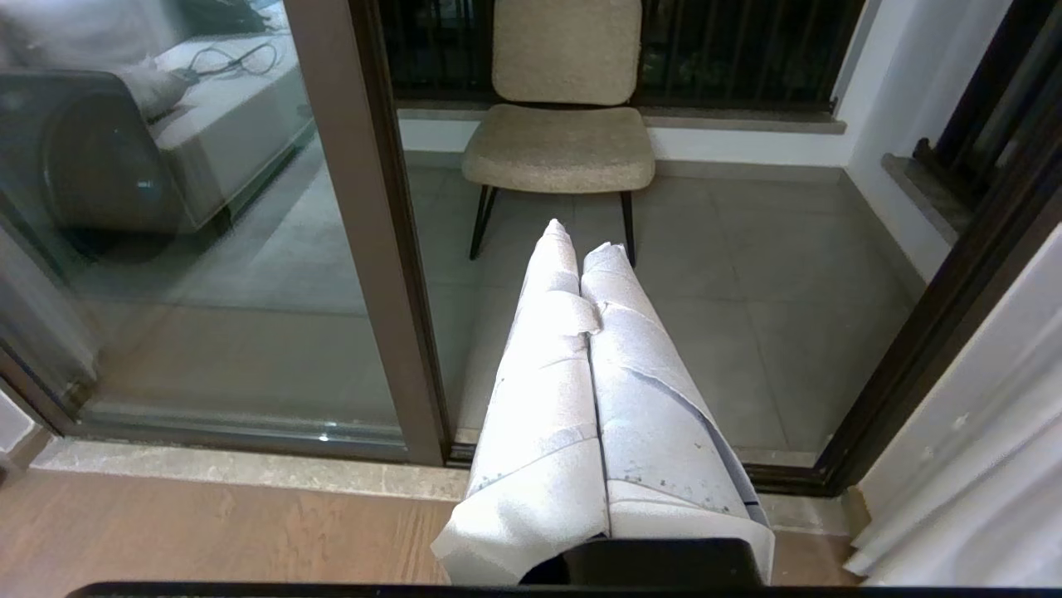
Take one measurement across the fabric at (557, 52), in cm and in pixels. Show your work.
Actual span ≈ 52.3 cm
Edge pixels: (494, 52), (638, 52)
Span in pixels = 638 − 494 = 144 px
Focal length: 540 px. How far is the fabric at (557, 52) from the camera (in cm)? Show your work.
Depth = focal length × actual span / span in pixels = 540 × 52.3 / 144 = 196.1 cm
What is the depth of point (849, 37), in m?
2.084
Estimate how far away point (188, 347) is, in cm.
116.2
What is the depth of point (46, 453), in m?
1.369
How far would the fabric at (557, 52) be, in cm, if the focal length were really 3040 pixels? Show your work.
Depth = focal length × actual span / span in pixels = 3040 × 52.3 / 144 = 1104.1 cm
